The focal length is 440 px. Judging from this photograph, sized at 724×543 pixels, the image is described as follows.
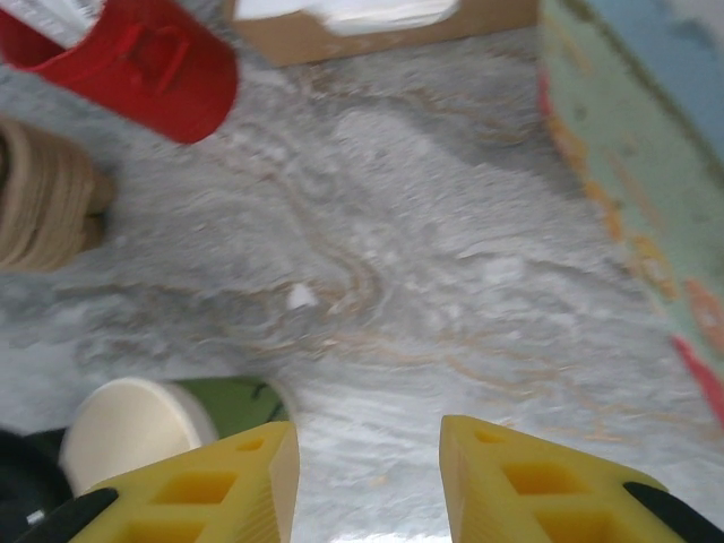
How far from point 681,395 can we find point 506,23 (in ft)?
0.744

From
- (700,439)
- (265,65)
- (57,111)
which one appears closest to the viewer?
(700,439)

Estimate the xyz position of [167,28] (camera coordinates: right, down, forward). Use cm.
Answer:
(-11.9, -14.8, 26.7)

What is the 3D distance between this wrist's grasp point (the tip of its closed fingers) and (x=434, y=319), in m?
0.181

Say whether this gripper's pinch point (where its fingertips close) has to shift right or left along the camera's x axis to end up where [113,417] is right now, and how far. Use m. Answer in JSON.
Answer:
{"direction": "left", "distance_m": 0.127}

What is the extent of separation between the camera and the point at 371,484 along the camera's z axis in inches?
10.80

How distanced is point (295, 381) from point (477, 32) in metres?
0.252

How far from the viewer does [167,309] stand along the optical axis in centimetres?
34.5

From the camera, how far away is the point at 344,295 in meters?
0.292

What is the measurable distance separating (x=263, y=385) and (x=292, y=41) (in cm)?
22.4

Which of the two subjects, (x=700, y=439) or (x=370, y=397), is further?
(x=370, y=397)

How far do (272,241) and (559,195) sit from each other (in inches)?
7.47

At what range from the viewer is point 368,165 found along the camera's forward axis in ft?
0.965

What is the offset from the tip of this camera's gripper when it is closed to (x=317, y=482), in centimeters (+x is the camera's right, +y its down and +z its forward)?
(-3.1, 10.2, 19.4)

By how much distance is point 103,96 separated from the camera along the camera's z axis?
0.277 m

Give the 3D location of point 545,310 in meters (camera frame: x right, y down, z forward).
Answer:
(0.102, 0.022, 0.247)

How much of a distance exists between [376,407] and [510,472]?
0.705 feet

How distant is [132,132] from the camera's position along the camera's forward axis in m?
0.376

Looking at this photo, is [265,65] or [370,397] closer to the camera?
[370,397]

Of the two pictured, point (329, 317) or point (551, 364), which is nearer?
point (551, 364)

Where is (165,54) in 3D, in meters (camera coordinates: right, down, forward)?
(-0.123, -0.135, 0.271)

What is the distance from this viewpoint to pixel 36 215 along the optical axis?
293 mm

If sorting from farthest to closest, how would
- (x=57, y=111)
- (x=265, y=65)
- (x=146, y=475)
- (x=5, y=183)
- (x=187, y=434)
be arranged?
(x=57, y=111) → (x=265, y=65) → (x=5, y=183) → (x=187, y=434) → (x=146, y=475)

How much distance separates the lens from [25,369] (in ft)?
1.307

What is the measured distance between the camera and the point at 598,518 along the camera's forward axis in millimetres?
58

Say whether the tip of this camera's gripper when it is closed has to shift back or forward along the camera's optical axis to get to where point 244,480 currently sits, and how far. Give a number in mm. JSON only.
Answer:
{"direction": "back", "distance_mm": 26}

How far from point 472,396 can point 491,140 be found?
0.502ft
